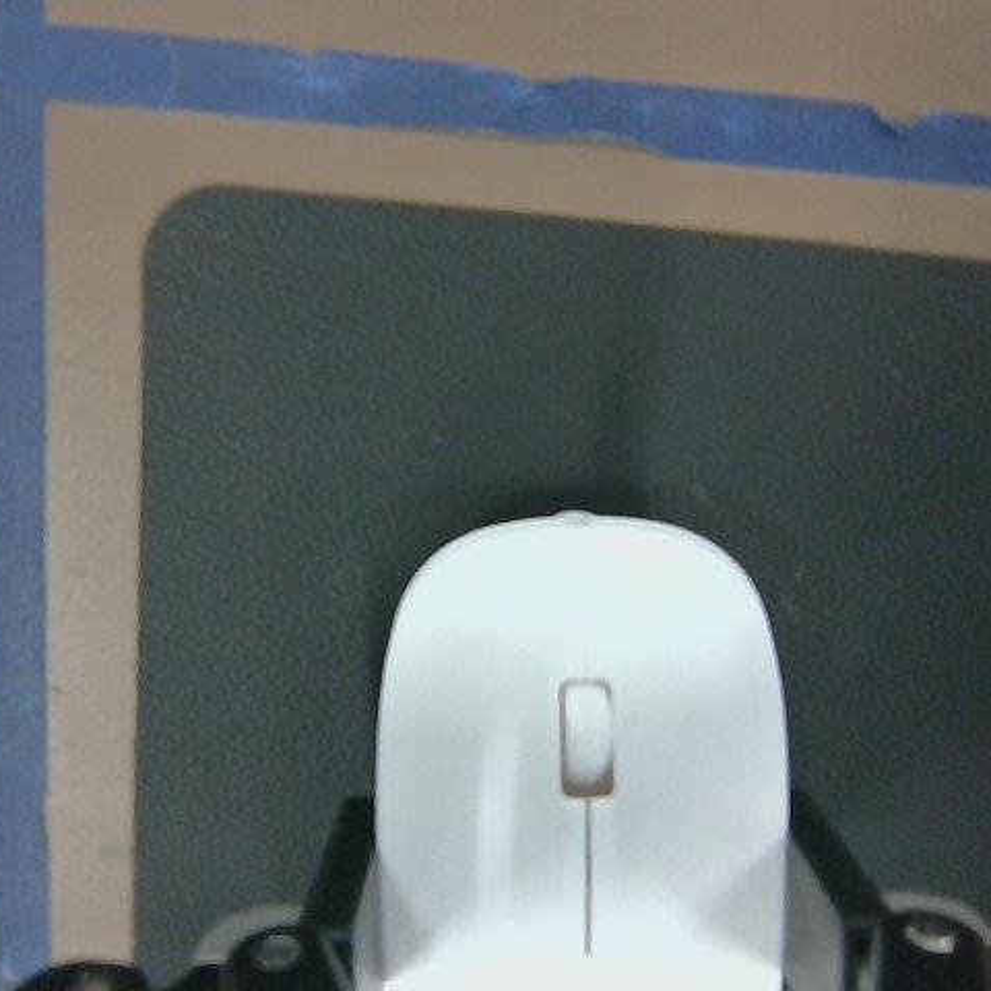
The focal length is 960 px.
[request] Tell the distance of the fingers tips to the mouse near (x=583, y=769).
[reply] Around 34 mm to the mouse near (x=583, y=769).
